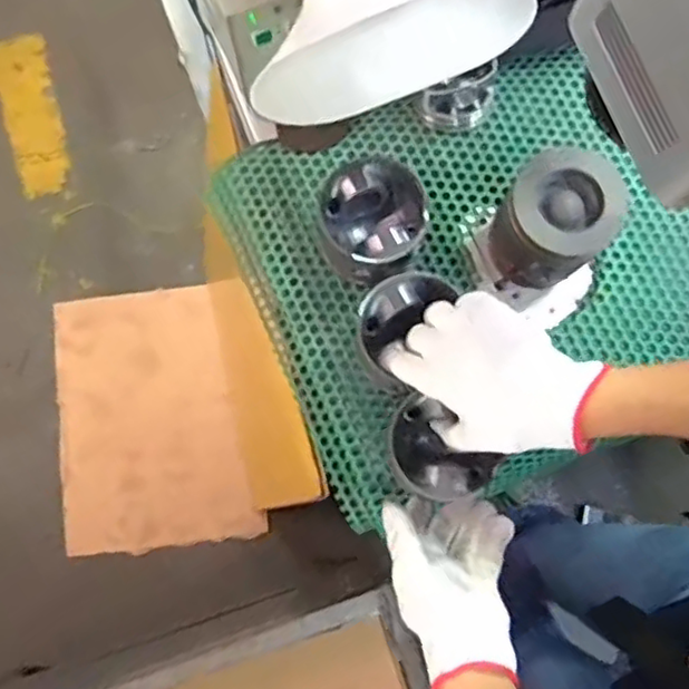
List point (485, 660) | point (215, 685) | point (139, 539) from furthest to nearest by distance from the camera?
point (139, 539), point (215, 685), point (485, 660)

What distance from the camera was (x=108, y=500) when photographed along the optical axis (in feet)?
4.507

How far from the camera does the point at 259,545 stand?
4.383 ft

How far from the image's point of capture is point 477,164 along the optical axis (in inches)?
26.45

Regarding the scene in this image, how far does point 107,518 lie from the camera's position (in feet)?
4.464

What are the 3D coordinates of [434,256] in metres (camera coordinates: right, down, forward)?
(0.081, -0.079, 0.654)

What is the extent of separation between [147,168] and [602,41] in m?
1.289

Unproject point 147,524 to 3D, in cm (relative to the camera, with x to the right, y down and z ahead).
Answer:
(-37.2, 34.0, 136.2)

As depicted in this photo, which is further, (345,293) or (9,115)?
(9,115)

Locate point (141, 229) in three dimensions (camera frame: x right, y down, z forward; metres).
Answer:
(-0.421, -0.239, 1.493)

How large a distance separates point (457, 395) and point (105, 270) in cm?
114.4

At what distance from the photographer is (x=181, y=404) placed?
1.438 metres

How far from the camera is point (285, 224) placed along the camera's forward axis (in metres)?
0.663

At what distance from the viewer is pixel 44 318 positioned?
1.634 metres

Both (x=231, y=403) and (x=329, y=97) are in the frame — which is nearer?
(x=329, y=97)

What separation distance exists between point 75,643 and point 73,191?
0.985 metres

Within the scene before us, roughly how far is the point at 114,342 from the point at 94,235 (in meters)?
0.241

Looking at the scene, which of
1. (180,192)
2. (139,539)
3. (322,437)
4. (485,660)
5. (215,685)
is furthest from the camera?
(180,192)

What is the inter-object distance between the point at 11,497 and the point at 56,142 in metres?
0.789

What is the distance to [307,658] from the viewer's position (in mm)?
1099

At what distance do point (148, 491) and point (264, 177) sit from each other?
896mm

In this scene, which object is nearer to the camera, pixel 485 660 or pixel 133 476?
pixel 485 660

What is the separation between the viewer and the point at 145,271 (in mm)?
1482
